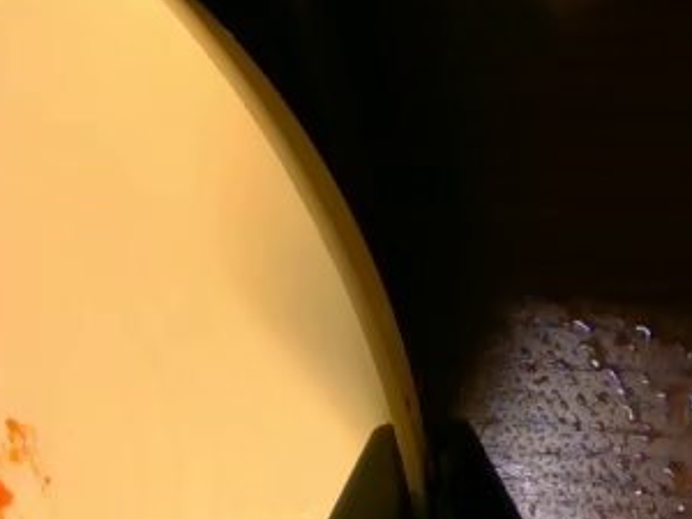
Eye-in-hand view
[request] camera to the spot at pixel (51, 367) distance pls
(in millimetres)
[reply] 128 millimetres
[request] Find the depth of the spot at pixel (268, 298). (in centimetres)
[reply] 10.8 centimetres
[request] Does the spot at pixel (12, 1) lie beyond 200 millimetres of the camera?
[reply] no
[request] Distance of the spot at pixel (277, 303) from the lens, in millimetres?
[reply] 108 millimetres
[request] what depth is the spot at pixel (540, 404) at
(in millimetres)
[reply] 118 millimetres
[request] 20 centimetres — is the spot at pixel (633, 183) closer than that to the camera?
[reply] yes
